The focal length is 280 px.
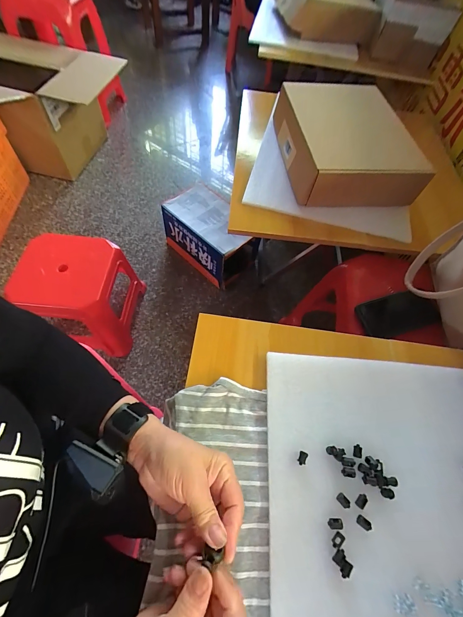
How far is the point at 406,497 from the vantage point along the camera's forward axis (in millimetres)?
309

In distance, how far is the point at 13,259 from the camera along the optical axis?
1.134m

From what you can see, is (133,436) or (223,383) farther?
(223,383)

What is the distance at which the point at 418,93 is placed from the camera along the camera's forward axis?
1.065 m

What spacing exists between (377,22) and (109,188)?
126.1cm

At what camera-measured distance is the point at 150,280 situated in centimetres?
110.4

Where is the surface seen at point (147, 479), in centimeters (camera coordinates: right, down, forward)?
(-8.6, 17.5, 28.2)

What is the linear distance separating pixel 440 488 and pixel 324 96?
0.869m

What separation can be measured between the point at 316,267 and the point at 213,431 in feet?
2.847

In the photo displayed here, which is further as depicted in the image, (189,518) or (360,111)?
(360,111)

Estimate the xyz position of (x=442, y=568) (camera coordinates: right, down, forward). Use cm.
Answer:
(21.9, 27.0, 28.6)

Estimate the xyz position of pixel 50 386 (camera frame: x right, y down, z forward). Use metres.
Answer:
(-0.192, 0.083, 0.293)

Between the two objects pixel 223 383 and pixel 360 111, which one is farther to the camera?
pixel 360 111

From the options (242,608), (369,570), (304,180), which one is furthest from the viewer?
(304,180)

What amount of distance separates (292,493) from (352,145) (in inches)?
32.63

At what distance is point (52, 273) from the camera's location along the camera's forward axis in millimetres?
770

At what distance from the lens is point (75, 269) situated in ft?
2.549

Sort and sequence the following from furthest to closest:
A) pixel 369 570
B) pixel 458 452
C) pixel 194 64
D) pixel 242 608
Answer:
pixel 194 64
pixel 458 452
pixel 369 570
pixel 242 608

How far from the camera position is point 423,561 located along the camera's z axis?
286mm

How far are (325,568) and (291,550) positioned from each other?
0.114 ft

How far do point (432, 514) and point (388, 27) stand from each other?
1311mm

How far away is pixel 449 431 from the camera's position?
35.6 centimetres

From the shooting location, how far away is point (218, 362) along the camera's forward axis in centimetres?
39.2
